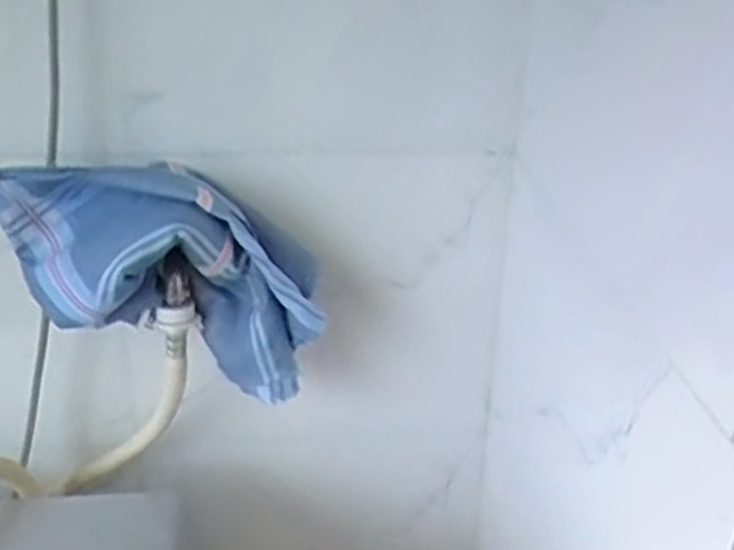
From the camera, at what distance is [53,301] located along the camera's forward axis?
0.700 metres

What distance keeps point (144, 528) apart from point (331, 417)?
202 millimetres

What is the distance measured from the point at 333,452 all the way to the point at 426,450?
94mm

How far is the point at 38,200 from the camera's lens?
0.717 m

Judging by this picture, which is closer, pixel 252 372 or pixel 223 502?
pixel 252 372

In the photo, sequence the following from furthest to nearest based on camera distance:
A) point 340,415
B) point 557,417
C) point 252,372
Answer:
1. point 340,415
2. point 252,372
3. point 557,417

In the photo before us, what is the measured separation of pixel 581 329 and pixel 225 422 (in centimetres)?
41.0

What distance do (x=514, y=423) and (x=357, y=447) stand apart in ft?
0.604

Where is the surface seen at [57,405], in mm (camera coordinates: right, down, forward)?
(-305, 129, 878)

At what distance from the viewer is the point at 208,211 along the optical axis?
69.5 cm

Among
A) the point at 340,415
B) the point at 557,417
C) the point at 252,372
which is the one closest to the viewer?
the point at 557,417

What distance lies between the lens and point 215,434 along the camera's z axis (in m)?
0.890

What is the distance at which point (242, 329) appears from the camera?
0.745 meters

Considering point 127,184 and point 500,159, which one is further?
point 500,159

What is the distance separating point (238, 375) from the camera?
76.4cm

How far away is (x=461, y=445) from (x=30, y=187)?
18.77 inches

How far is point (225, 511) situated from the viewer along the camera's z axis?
36.87 inches

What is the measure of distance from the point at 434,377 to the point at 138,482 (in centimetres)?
32.5

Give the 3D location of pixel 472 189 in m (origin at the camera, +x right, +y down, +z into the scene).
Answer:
(0.096, -0.077, 0.808)

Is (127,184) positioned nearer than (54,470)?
Yes

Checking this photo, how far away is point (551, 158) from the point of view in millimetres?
747

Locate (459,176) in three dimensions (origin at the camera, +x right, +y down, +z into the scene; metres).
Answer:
(0.085, -0.090, 0.812)

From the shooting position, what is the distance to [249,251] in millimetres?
711
